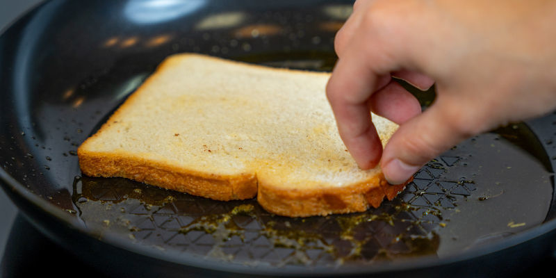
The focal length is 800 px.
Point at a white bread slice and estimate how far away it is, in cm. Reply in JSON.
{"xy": [236, 140], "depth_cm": 31.3}
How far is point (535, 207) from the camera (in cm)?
28.8
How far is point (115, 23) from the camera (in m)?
0.40
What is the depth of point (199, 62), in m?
0.38
